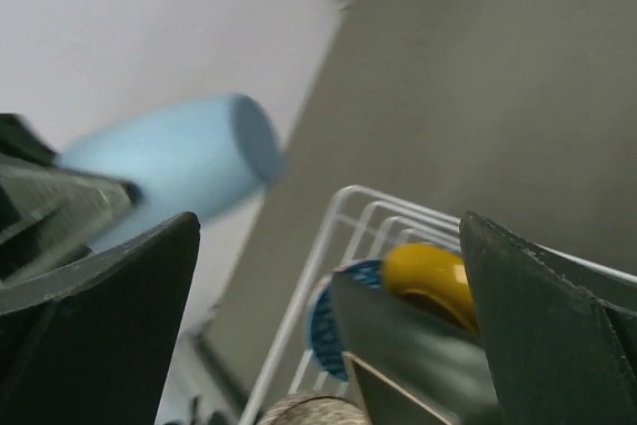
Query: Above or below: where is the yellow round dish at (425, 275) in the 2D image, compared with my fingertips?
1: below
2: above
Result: 1: below
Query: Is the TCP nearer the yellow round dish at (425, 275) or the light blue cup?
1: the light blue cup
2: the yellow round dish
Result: 1: the light blue cup
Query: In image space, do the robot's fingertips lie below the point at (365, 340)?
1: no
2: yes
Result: 1: no
